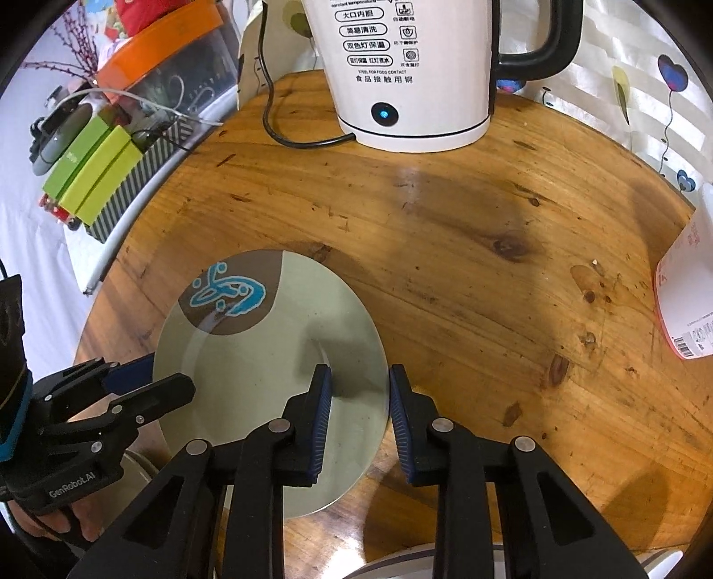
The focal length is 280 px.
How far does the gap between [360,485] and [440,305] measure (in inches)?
4.17

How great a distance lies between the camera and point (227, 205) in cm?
21.1

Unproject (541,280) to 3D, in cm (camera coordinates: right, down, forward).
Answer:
(11.0, -1.3, 13.6)

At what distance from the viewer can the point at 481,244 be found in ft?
0.499

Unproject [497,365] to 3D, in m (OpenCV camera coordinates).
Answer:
(0.074, 0.033, 0.126)

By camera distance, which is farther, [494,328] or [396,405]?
[494,328]

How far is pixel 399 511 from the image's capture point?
11.0cm

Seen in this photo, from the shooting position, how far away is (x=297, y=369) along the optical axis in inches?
5.32

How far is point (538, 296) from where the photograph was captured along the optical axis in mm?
134

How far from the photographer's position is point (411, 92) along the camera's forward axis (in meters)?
0.140

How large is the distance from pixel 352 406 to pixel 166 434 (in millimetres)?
122

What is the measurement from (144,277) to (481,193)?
0.989 feet

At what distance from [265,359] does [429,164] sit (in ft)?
0.577

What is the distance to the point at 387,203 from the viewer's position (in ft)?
0.577

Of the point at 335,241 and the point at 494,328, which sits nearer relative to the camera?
the point at 494,328

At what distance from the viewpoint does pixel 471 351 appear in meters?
0.132

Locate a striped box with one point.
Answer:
[129,187]
